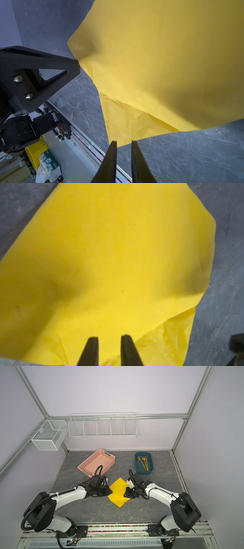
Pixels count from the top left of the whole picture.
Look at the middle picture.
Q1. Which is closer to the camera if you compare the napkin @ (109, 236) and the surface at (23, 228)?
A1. The surface at (23, 228).

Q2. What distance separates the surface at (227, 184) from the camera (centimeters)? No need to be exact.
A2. ~23 centimeters.

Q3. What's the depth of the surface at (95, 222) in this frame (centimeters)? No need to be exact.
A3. ~12 centimeters.

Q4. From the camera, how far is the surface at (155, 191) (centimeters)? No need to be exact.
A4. ~14 centimeters.

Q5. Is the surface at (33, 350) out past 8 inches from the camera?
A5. No.

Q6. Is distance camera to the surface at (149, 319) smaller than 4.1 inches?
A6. No.

